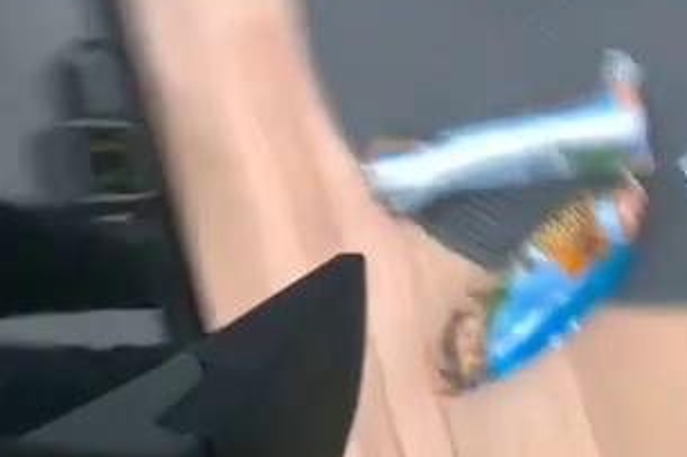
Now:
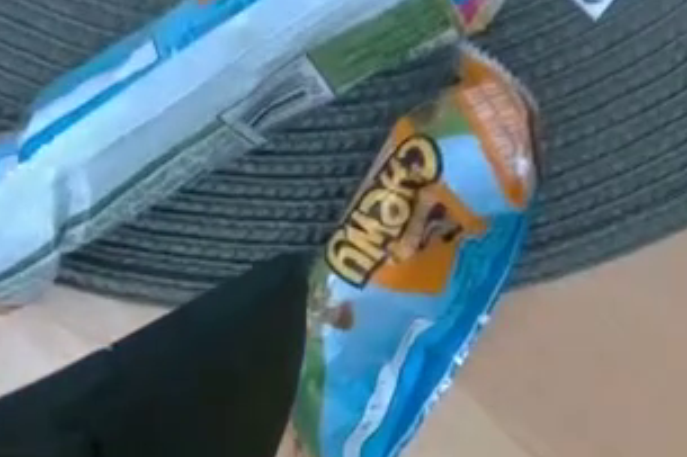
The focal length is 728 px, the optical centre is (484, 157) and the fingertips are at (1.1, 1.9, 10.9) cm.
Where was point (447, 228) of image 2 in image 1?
[591, 244]
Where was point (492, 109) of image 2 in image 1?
[628, 201]
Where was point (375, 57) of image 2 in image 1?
[590, 163]
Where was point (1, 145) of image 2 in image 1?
[430, 144]
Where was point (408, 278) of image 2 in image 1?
[565, 261]
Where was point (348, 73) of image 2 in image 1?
[577, 165]
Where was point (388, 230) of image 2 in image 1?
[565, 233]
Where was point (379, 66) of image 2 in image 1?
[590, 168]
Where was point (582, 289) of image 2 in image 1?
[643, 327]
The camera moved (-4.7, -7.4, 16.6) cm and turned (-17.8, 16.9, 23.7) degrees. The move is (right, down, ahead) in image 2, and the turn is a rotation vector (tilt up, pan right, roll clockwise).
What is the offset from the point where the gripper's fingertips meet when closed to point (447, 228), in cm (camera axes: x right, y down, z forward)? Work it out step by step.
Match in image 1: (591, 244)
Lens distortion: small
With the camera's turn undone = (591, 244) rotated by (17.8, -16.9, -23.7) degrees = (358, 14)
Parallax in y = 14 - 228 = -214 px
Pixels from centre = 14 - 157 = -143 px
Depth = (focal length * move down - pixels from centre * move ahead) / parallax = (728 * (-7.4) - (-143) * 16.6) / (-214) = (-5387.2 - (-2373.8)) / (-214) = -3013.4 / (-214) = 14.1 cm
Right of the camera = (x - centre x) * depth / focal length = (447 - 484) * 14.1 / 728 = -0.7 cm
Down from the camera = (y - centre y) * depth / focal length = (228 - 157) * 14.1 / 728 = 1.4 cm
From the fingertips = (right, down, depth) - fingertips = (-0.7, 1.4, 14.1) - (1.1, 1.9, 10.9) = (-1.8, -0.5, 3.2) cm
Between the fingers? no
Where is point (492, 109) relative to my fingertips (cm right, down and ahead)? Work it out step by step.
Match in image 1: (628, 201)
Lens distortion: small
With the camera's turn undone = (628, 201) rotated by (17.8, -16.9, -23.7) degrees = (375, -42)
Parallax in y = -42 - 109 = -151 px
Pixels from centre = -42 - 157 = -199 px
Depth = (focal length * move down - pixels from centre * move ahead) / parallax = (728 * (-7.4) - (-199) * 16.6) / (-151) = (-5387.2 - (-3303.4)) / (-151) = -2083.8 / (-151) = 13.8 cm
Right of the camera = (x - centre x) * depth / focal length = (492 - 484) * 13.8 / 728 = 0.2 cm
Down from the camera = (y - centre y) * depth / focal length = (109 - 157) * 13.8 / 728 = -0.9 cm
From the fingertips = (right, down, depth) - fingertips = (0.2, -0.9, 13.8) - (1.1, 1.9, 10.9) = (-0.9, -2.8, 2.9) cm
Between the fingers? no
